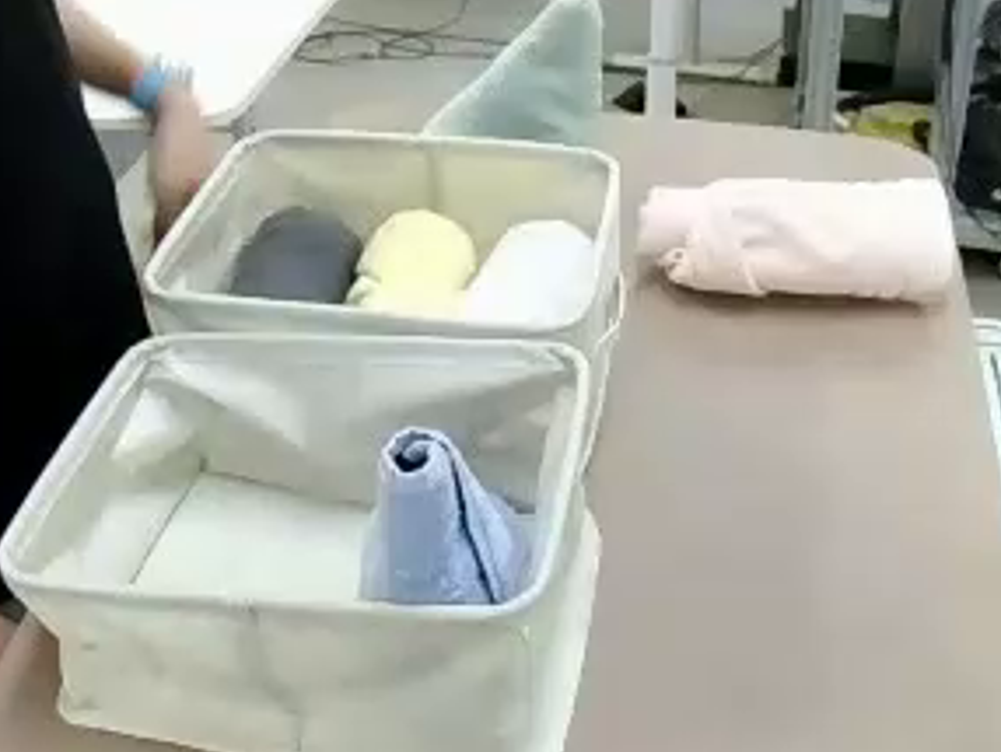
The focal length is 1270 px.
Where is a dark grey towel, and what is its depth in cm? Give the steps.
Position in the image: (299, 257)
Edge pixels: (243, 249), (358, 260)
Span in the image = √((358 - 243)² + (260 - 249)²) = 116 px
True span ≈ 8.7 cm
Distance from the camera = focal length · true span / span in the image = 1270 · 8.7 / 116 = 95.2 cm
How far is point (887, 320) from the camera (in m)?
0.921
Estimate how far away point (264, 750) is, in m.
0.659
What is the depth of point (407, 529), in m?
0.541
